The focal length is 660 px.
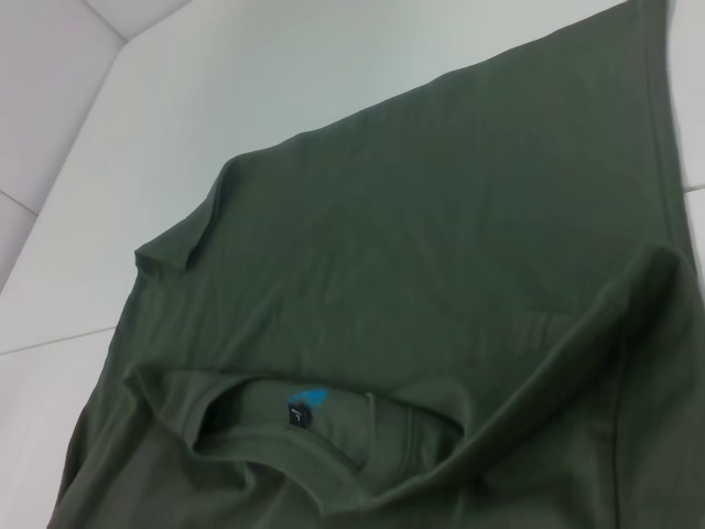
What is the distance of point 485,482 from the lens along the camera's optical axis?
1.139 feet

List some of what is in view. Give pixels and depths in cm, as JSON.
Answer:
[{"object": "ribbed collar", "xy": [313, 449], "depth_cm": 42.9}]

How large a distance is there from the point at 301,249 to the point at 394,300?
0.404ft

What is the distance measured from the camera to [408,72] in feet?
1.930

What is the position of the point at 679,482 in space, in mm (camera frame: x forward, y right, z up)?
(292, 139, -93)

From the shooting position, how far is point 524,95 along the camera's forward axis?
482mm

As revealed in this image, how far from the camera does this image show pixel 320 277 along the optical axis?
51.5 centimetres

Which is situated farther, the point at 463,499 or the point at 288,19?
the point at 288,19

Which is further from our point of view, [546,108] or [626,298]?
[546,108]

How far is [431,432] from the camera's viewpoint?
383 millimetres

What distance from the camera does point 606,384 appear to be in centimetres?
33.3

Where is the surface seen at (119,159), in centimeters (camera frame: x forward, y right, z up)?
(88.9, -31.7, 14.3)

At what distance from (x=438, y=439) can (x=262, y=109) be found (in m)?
0.456

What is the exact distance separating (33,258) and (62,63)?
33.7 cm

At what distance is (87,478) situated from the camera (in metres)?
0.540

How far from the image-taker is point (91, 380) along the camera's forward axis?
0.642m

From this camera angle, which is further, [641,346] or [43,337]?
[43,337]

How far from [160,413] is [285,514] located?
17.3 centimetres
